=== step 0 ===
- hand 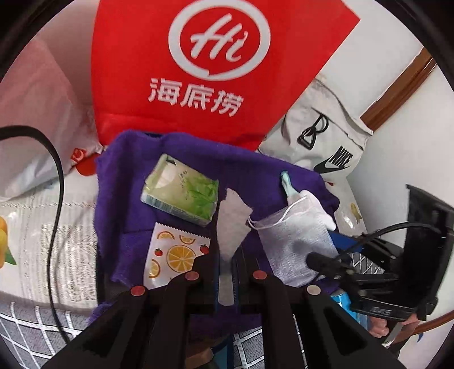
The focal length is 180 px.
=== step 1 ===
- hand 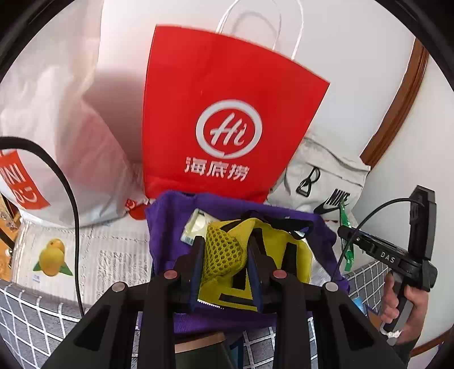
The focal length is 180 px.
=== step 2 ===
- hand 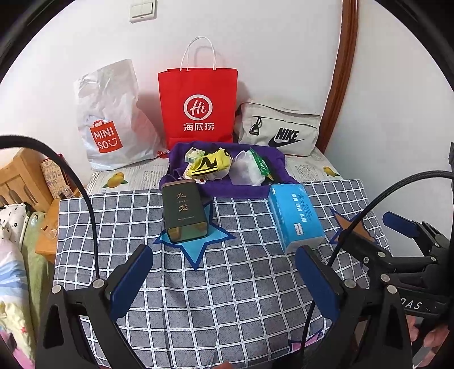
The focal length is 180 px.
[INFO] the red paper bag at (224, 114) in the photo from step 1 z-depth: 19.3 cm.
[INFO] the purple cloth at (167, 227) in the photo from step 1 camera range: 24.4 cm.
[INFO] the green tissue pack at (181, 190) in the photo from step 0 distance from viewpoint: 16.6 cm.
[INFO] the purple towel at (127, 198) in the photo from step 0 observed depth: 15.8 cm.
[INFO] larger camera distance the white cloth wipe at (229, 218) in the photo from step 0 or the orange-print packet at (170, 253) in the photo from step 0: The orange-print packet.
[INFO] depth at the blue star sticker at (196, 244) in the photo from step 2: 35.1 cm.
